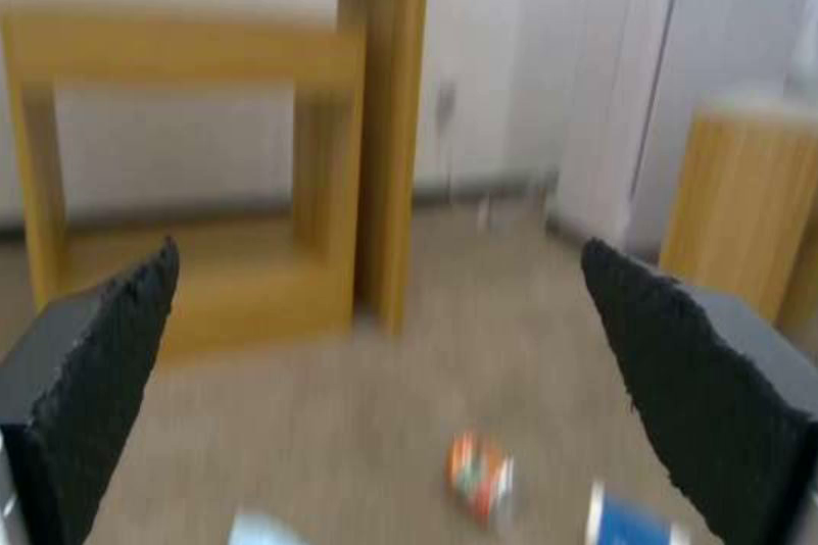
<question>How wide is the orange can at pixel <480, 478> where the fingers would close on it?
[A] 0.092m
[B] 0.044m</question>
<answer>[A] 0.092m</answer>
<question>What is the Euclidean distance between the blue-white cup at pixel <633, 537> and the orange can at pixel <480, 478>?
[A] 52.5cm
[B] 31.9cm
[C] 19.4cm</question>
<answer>[C] 19.4cm</answer>
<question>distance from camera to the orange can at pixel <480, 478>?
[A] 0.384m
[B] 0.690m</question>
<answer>[B] 0.690m</answer>
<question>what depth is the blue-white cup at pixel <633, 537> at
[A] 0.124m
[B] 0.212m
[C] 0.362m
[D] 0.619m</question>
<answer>[D] 0.619m</answer>
